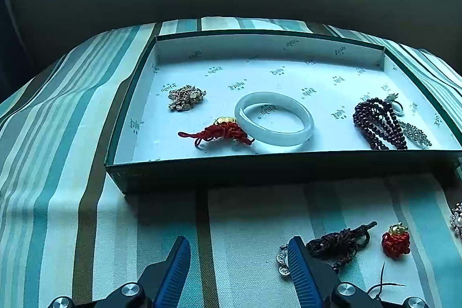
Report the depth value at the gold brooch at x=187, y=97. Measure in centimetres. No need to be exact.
~22 cm.
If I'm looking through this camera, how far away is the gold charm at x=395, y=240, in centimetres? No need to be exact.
~14 cm.
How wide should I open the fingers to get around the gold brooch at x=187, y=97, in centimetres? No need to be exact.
~4 cm.
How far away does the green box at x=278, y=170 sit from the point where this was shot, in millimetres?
~158 mm.
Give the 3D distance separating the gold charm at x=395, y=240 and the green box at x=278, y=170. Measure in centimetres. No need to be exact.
~10 cm.
